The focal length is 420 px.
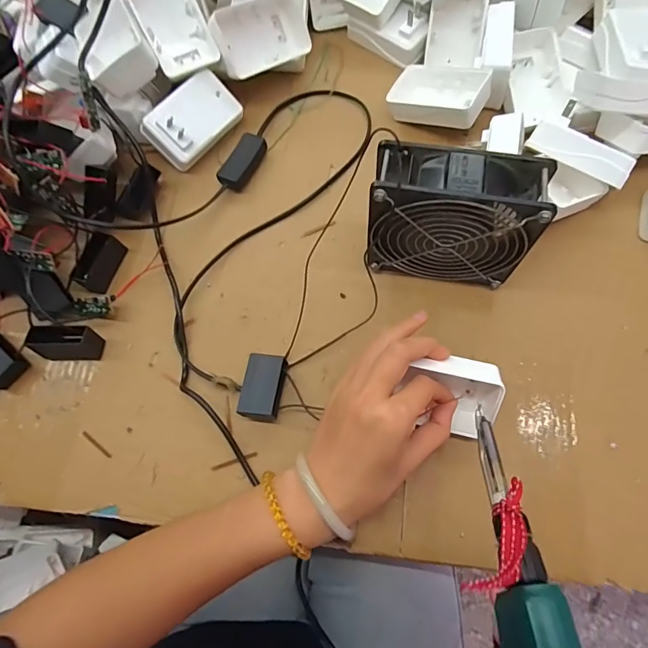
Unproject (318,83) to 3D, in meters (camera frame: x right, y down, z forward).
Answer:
(-0.005, -0.262, 0.452)

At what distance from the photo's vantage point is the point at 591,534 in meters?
0.305

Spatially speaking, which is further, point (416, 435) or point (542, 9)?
point (542, 9)

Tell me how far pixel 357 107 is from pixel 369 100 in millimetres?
17

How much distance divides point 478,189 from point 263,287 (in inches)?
7.88

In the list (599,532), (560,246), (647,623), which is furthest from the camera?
(647,623)

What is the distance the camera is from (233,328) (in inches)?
14.58

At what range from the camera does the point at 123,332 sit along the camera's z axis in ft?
1.239

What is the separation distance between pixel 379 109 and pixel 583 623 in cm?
110.3

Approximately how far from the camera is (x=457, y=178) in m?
0.265

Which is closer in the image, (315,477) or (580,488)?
(315,477)

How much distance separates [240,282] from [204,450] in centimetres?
14.4

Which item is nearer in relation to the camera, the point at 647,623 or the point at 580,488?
the point at 580,488

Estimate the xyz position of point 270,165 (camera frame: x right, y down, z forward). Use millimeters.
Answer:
(-53, -160, 422)

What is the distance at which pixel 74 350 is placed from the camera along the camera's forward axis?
366 millimetres

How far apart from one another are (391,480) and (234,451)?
127mm

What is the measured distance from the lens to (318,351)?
1.172 feet

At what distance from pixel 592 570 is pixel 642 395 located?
0.456 feet

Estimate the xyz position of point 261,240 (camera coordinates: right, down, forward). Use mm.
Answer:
(-57, -78, 396)

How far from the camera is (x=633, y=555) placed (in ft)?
0.969

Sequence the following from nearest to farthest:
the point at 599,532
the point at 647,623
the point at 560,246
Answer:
the point at 599,532 → the point at 560,246 → the point at 647,623

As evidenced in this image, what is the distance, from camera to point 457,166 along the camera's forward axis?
26.7 cm

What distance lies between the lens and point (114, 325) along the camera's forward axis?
14.91 inches
